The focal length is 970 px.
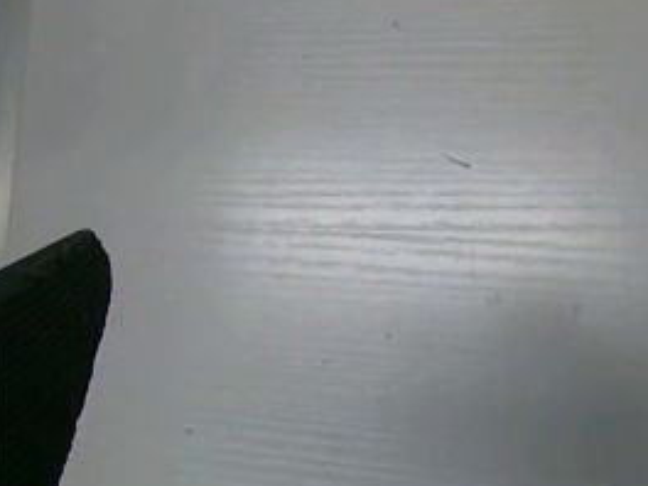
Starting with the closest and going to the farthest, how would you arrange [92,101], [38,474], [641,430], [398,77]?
[38,474], [641,430], [398,77], [92,101]

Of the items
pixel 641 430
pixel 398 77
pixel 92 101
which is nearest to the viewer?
pixel 641 430

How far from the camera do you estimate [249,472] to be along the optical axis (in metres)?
0.367

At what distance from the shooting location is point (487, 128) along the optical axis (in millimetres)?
354

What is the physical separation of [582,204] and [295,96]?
0.116m

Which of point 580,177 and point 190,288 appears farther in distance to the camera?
point 190,288

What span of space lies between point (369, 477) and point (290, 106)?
14.0 cm

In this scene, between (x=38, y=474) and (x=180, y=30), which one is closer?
(x=38, y=474)

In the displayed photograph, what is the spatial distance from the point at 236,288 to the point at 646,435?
158mm

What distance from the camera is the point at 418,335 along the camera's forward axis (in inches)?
14.01

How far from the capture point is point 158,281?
37.8cm

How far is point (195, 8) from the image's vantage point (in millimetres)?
380

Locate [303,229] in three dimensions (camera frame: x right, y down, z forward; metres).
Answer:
(-0.007, -0.006, 0.367)

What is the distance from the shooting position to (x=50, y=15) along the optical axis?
1.290 ft

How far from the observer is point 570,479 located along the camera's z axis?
342 mm

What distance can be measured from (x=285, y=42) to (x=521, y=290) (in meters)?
0.130

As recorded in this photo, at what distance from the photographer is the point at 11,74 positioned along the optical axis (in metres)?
0.401

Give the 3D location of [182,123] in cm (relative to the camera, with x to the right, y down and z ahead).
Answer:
(-5.4, -4.7, 37.9)

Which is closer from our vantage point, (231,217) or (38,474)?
(38,474)

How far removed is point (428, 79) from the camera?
0.359 meters

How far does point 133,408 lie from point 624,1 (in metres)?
0.239

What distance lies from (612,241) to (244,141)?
143 millimetres

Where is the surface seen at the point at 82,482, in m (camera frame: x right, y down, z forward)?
(-0.089, 0.088, 0.380)
